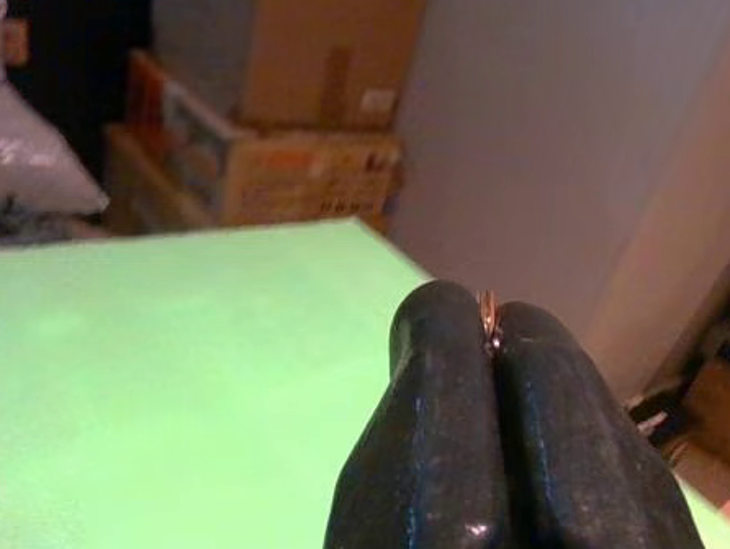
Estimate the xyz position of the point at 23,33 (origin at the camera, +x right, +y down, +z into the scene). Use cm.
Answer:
(-37.8, -26.8, 77.6)

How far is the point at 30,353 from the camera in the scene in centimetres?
36.8

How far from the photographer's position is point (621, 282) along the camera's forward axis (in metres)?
0.896

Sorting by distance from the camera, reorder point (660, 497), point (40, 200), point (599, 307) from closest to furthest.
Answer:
1. point (660, 497)
2. point (40, 200)
3. point (599, 307)

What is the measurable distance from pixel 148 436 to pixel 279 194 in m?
0.687

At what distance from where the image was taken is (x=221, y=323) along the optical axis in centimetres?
43.0

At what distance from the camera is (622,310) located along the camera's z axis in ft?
3.107

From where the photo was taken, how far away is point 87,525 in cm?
28.6

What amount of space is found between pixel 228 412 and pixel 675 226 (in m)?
0.758

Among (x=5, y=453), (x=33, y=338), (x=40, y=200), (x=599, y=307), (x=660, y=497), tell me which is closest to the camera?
(x=660, y=497)

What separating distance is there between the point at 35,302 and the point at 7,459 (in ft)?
0.407

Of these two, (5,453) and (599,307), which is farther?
(599,307)

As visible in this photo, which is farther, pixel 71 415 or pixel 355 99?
pixel 355 99

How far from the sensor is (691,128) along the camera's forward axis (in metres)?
0.804

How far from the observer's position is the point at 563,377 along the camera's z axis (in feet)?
0.234

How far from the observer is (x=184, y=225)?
3.313 feet

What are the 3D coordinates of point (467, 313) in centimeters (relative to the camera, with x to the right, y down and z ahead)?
(1.4, 0.5, 8.8)

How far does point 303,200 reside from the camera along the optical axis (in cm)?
102.4

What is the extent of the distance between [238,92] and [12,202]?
0.349m

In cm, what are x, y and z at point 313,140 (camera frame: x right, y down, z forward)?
(-7.5, -19.9, 99.3)

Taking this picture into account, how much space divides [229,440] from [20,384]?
4.16 inches

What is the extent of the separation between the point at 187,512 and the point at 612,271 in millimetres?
716

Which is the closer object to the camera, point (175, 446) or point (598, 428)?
point (598, 428)
